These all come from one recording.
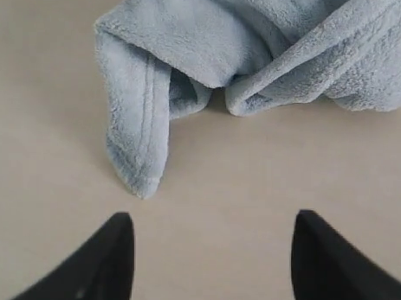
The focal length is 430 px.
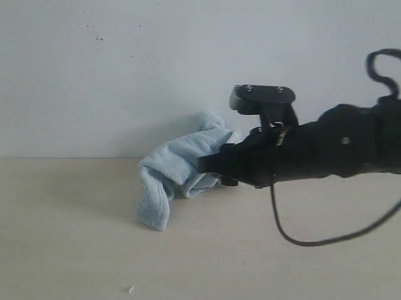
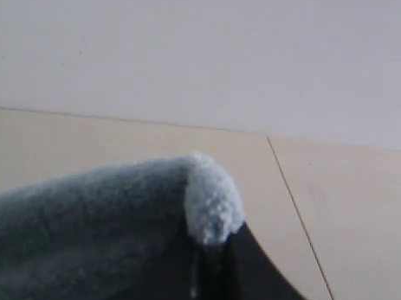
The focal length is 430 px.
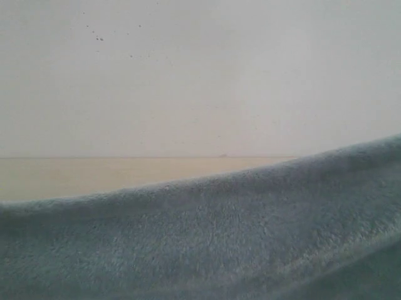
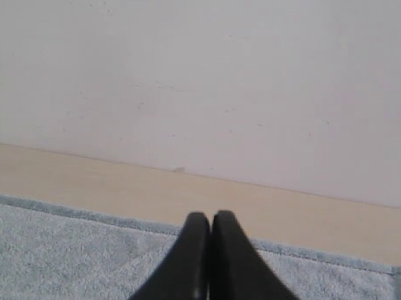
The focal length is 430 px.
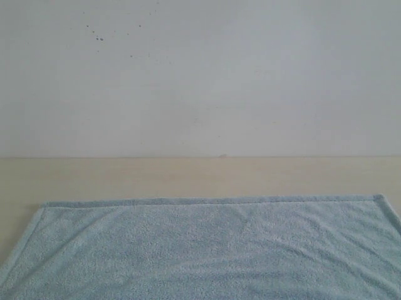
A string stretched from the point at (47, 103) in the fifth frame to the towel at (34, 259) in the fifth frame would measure 0.342 m.
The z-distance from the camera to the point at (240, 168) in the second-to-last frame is 0.707 m.
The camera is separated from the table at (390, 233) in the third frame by 0.696 m.
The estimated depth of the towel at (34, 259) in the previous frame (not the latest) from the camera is 0.498 m.
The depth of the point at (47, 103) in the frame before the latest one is 0.761 m.
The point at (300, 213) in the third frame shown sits 0.681 m from the camera.
